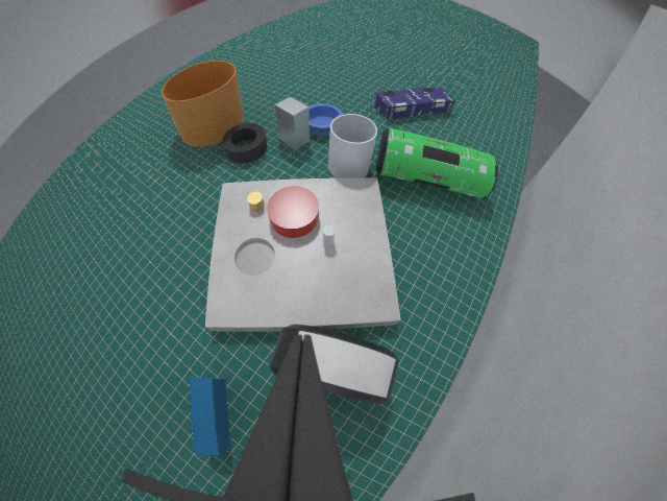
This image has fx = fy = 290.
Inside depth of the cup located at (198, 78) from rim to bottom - 7.1 centimeters
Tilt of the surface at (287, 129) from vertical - 0°
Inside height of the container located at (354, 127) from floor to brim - 5.6 centimeters
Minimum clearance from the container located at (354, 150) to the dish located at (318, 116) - 3.0 centimeters
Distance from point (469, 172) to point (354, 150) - 12.4 centimeters
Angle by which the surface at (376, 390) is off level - 39°
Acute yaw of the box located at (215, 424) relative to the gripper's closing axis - 84°
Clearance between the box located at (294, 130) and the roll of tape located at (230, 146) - 1.6 centimeters
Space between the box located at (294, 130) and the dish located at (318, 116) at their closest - 0.8 centimeters
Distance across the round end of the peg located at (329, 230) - 1.0 centimeters
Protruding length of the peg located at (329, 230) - 1.8 centimeters
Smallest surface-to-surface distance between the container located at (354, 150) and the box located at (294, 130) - 3.9 centimeters
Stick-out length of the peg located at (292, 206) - 1.6 centimeters
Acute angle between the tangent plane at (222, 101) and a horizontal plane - 89°
